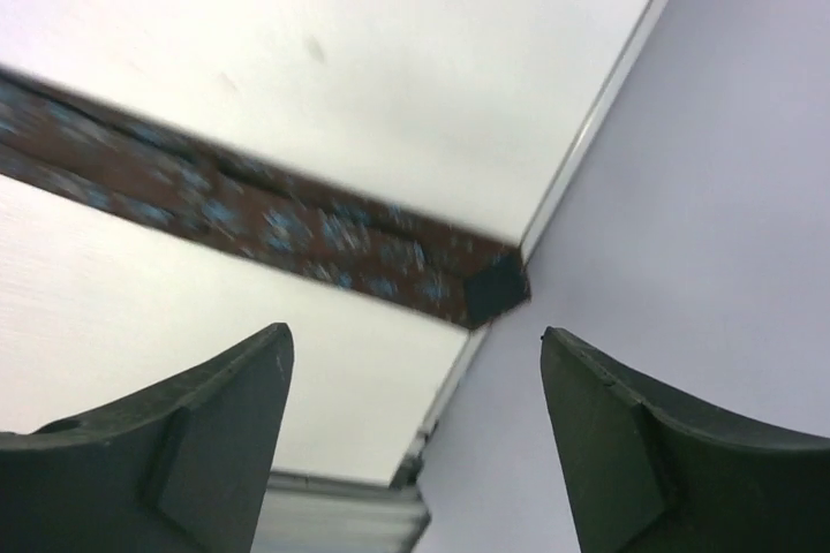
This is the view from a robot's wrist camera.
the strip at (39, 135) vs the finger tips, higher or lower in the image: higher
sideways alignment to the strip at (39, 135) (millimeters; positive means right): -204
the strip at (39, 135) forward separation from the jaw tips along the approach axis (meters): 0.147
